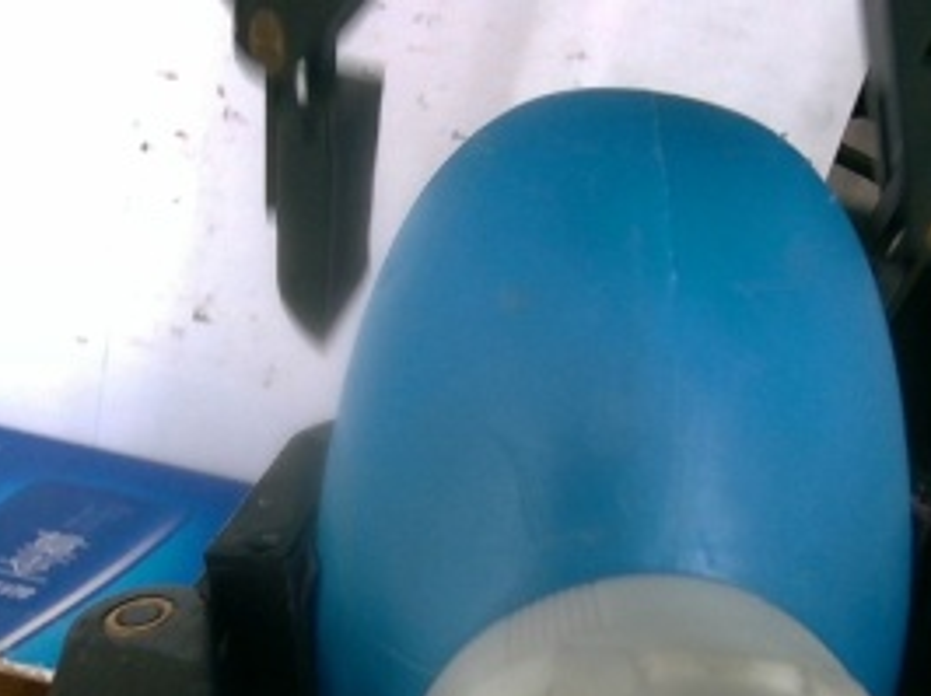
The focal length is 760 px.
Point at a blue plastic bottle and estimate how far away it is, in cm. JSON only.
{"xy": [621, 414], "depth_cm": 6.5}
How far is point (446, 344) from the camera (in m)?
0.07
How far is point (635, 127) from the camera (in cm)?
7.6
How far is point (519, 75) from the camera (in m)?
0.33
